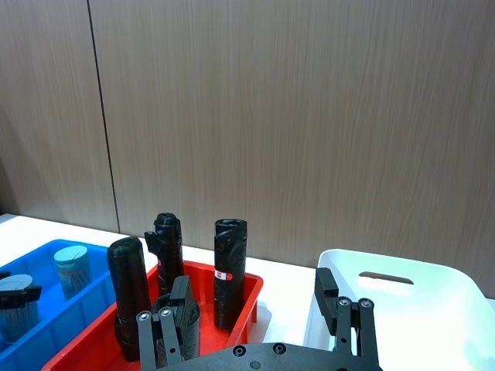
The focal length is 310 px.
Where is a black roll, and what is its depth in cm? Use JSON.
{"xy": [124, 254], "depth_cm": 35.7}
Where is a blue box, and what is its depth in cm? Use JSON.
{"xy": [64, 317], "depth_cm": 39.3}
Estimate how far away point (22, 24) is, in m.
0.65
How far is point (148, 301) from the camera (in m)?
0.40
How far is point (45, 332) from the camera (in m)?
0.37
